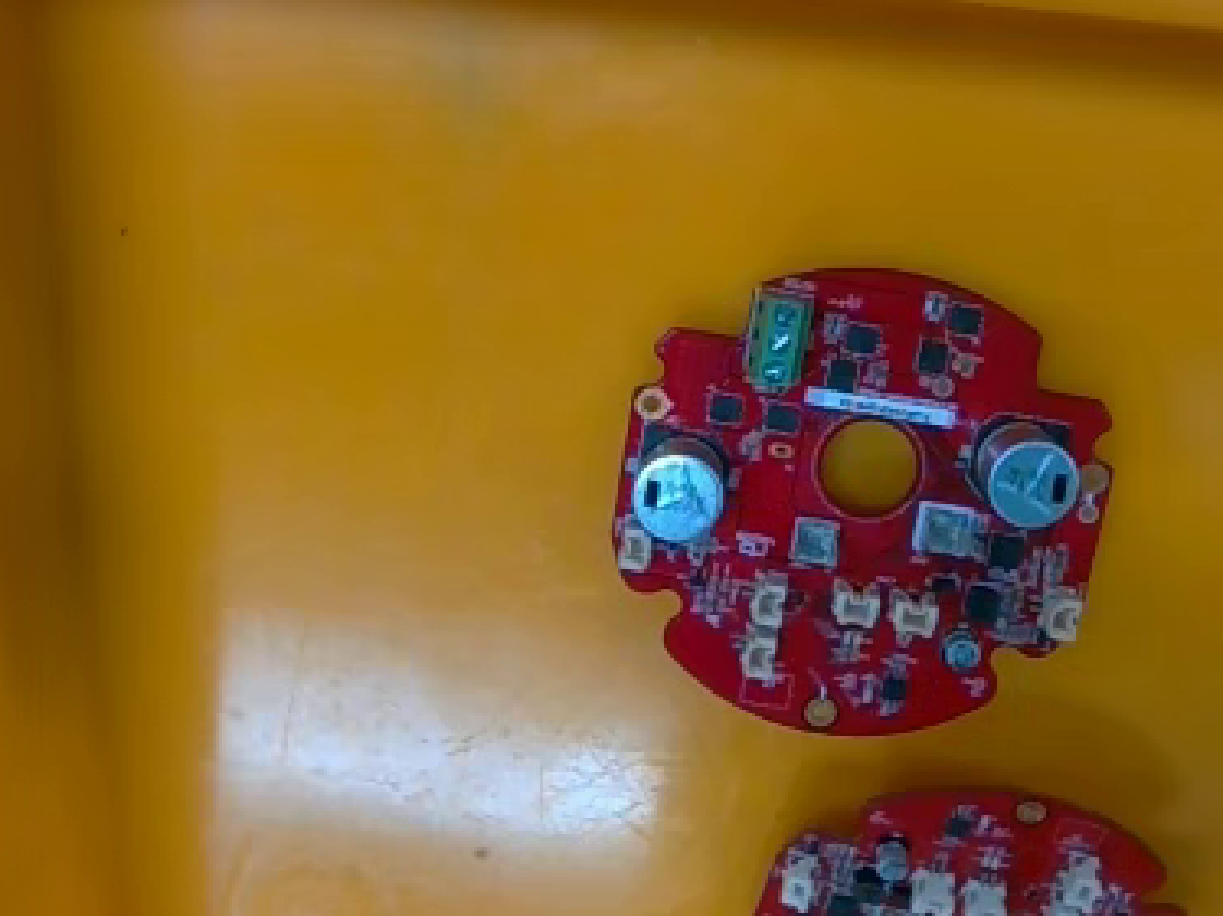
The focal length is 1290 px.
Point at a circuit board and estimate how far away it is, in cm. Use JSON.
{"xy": [724, 482], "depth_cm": 23.9}
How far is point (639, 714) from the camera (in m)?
0.272
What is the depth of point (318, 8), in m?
0.227
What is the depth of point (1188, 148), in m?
0.229
